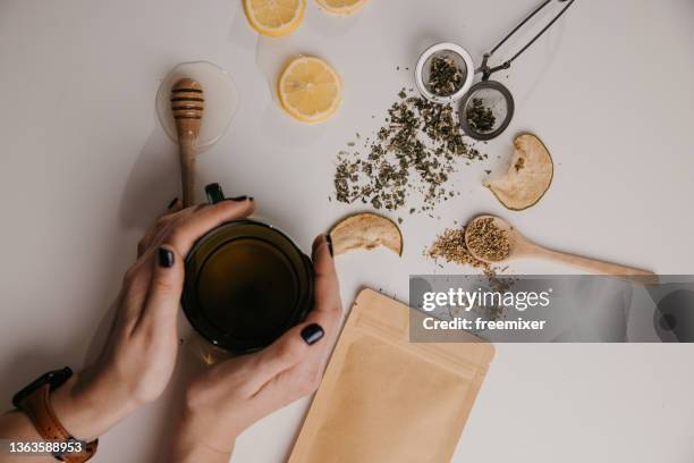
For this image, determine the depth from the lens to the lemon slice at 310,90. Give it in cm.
about 58.2 cm

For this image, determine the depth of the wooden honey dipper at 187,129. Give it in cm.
about 56.7 cm

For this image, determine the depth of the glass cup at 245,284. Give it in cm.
about 50.8 cm

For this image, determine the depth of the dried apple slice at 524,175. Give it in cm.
about 60.3 cm

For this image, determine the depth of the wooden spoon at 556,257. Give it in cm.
about 60.7 cm

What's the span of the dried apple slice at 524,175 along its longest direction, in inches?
about 2.6 in

